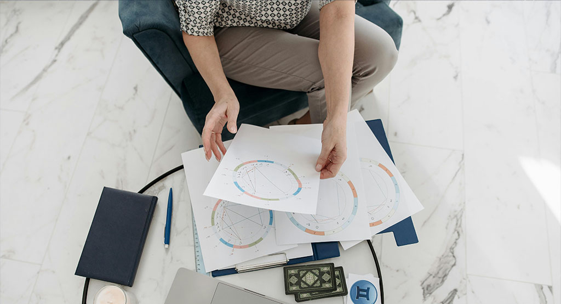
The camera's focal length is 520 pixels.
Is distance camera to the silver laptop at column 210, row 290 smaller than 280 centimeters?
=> Yes.
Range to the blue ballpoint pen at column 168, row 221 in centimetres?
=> 120.4 centimeters.
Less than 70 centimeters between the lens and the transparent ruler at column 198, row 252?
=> No.
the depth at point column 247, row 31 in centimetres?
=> 143.2 centimeters.
